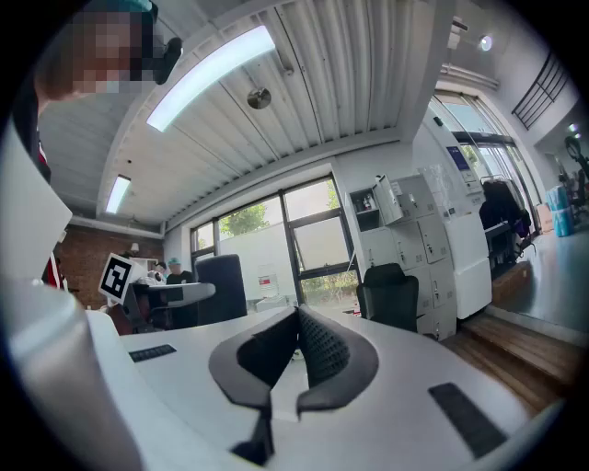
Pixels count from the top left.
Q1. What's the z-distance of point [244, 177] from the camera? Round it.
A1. roughly 232 centimeters

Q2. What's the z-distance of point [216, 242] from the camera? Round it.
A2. roughly 282 centimeters

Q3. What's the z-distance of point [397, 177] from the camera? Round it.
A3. roughly 166 centimeters

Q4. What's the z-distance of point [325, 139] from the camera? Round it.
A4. roughly 190 centimeters

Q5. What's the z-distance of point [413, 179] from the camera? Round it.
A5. roughly 118 centimeters

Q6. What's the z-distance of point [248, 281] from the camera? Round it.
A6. roughly 247 centimeters

